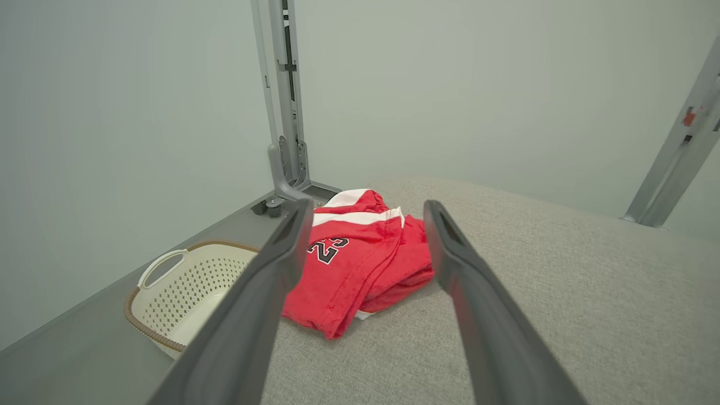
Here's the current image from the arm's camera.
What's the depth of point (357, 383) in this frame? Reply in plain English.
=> The distance between the lens and point (357, 383) is 213 millimetres.
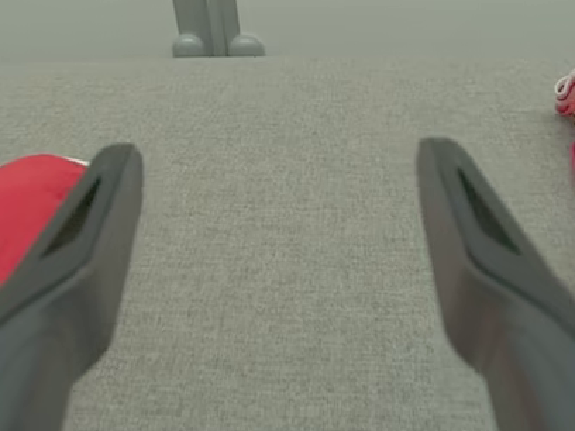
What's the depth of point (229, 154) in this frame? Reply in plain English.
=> The distance between the lens and point (229, 154) is 384 millimetres.
